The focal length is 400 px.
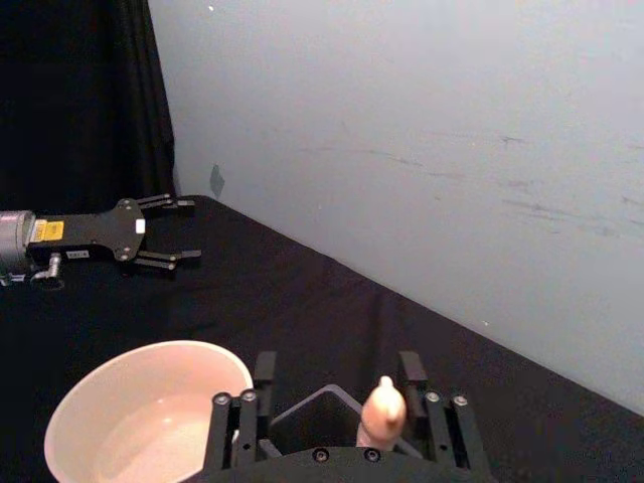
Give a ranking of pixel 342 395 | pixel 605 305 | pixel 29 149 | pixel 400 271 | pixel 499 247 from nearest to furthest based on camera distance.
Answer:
pixel 342 395 → pixel 605 305 → pixel 499 247 → pixel 400 271 → pixel 29 149

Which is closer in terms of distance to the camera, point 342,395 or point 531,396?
point 342,395

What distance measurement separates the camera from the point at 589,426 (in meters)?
0.332

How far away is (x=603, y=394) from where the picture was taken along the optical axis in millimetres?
371

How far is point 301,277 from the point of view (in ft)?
1.843

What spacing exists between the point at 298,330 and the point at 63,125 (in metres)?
0.759

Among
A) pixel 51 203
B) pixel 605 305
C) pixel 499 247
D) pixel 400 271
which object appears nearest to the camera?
pixel 605 305

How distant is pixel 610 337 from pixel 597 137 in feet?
0.586

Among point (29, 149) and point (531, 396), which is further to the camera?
point (29, 149)

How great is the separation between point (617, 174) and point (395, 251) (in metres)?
0.255

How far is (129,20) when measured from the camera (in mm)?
845

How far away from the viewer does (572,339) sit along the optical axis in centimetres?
37.9

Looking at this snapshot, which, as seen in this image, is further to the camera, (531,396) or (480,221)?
(480,221)

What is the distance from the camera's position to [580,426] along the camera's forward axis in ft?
1.089

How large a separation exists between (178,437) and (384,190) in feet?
1.160

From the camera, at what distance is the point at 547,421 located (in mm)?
337

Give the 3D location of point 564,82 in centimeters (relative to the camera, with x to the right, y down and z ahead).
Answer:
(20.4, -13.3, 32.8)

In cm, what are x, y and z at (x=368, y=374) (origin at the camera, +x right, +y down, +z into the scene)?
(4.8, 13.0, 38.8)

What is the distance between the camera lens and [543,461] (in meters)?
0.304

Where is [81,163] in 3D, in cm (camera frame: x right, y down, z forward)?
(-54.7, -17.9, 90.0)

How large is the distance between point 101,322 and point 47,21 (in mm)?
688

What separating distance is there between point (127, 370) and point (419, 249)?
0.341 metres

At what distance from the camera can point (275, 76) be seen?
23.99 inches
